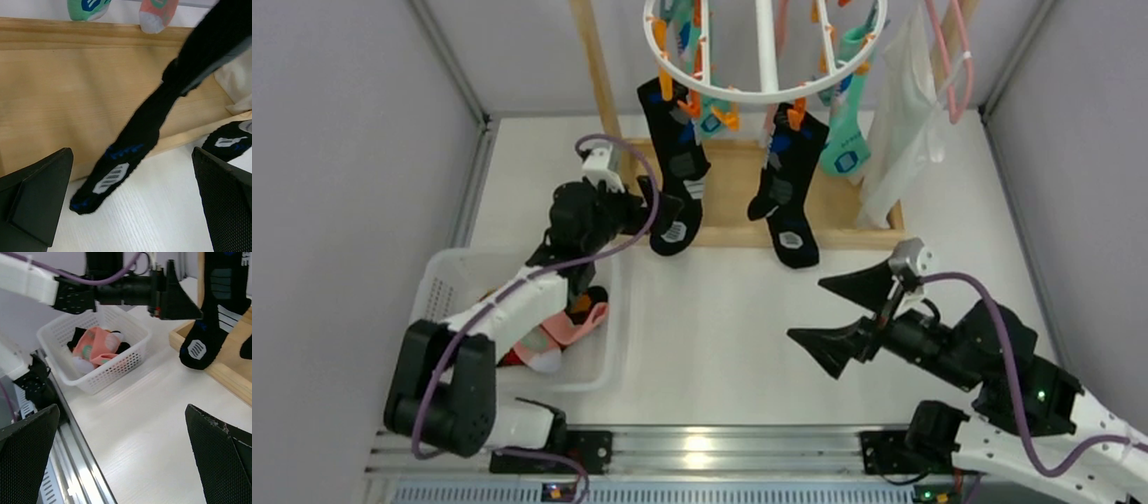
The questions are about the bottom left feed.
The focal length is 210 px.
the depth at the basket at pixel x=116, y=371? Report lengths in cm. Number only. 55.7
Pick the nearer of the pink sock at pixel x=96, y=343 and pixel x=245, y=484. pixel x=245, y=484
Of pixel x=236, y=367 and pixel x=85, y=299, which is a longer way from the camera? pixel x=236, y=367
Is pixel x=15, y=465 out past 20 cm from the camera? No.
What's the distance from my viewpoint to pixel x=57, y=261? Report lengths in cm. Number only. 68.2
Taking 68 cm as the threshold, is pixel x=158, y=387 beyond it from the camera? No.
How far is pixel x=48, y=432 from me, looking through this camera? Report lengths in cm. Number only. 12.9
